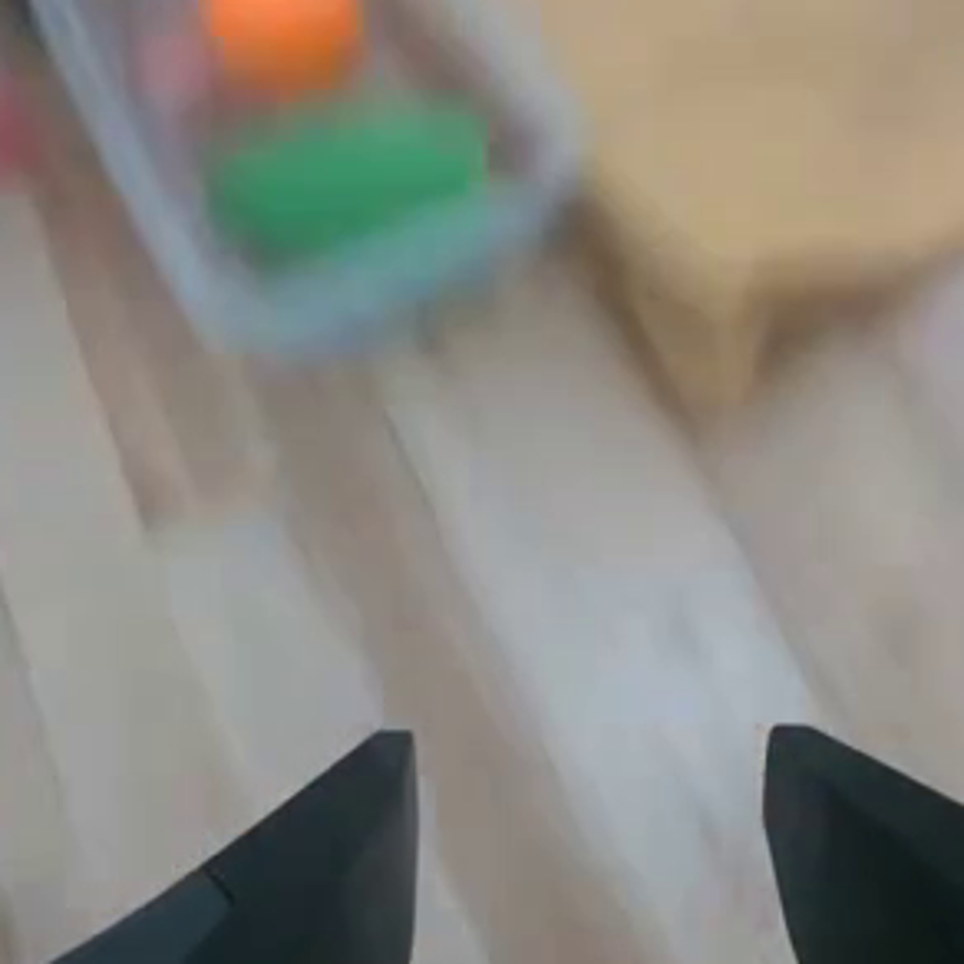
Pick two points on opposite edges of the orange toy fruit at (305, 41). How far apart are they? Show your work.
Actual span ≈ 4.9 cm
Endpoints: (209, 41), (361, 41)
Span in pixels = 361 − 209 = 152 px
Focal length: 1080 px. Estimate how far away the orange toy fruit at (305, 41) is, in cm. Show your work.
Distance = focal length × actual span ÷ span in pixels = 1080 × 4.9 ÷ 152 = 34.8 cm
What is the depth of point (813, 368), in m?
0.331
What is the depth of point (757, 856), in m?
0.279
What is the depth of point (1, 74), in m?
0.381
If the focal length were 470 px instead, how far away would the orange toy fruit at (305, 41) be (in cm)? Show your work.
Distance = focal length × actual span ÷ span in pixels = 470 × 4.9 ÷ 152 = 15.2 cm
